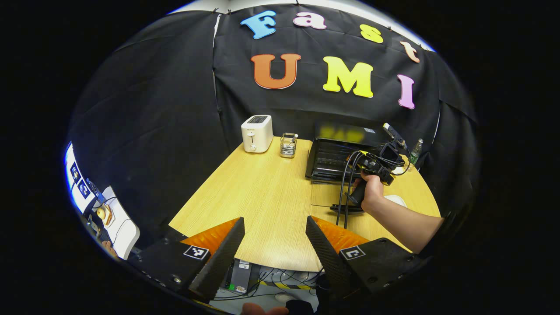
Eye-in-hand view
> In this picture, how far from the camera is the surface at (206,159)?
The depth is 83 cm.
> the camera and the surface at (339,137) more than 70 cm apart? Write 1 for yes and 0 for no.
0
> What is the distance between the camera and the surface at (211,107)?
Somewhere near 73 cm.
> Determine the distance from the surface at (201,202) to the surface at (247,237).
Looks like 20 cm.
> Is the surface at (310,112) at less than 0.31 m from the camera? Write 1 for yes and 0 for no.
0
